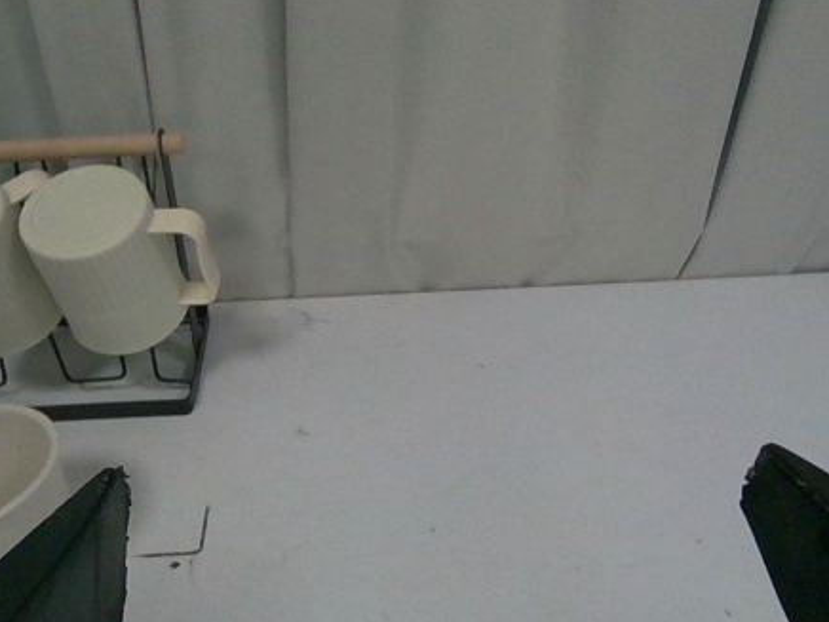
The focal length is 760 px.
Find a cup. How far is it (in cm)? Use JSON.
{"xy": [97, 236], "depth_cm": 42.6}
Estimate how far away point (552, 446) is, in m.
0.498
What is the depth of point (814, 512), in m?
0.085
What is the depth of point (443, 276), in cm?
65.4
